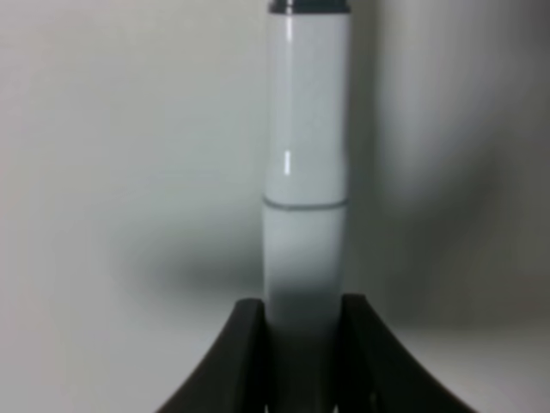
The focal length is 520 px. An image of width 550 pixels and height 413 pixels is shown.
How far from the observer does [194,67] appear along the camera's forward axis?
0.404 ft

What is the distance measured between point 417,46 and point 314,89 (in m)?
0.038

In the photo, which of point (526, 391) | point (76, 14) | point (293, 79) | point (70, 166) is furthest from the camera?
point (526, 391)

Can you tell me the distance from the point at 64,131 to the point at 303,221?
0.071 m

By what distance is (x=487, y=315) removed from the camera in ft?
0.525

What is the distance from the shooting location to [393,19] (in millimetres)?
116

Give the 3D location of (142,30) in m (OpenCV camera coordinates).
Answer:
(-0.030, -0.039, 0.120)

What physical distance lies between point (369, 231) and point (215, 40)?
66mm

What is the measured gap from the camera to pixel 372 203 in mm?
141

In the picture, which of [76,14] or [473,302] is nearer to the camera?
[76,14]

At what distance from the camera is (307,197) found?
9.9cm

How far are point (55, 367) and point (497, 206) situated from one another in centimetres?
14.9

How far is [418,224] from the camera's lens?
0.474 ft

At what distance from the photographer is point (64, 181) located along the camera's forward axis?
141 millimetres

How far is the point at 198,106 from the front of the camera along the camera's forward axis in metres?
0.129

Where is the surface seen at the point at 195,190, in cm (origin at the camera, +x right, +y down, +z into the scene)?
(-2.1, -0.4, 14.1)

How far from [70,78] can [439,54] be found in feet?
0.285

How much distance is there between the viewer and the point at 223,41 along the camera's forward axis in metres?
0.119

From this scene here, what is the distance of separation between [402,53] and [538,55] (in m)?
0.030

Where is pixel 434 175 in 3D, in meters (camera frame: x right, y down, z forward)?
(0.042, -0.007, 0.137)

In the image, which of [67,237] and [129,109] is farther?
[67,237]

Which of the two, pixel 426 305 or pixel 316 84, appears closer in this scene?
pixel 316 84

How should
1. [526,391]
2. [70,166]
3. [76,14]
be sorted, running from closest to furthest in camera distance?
[76,14] → [70,166] → [526,391]
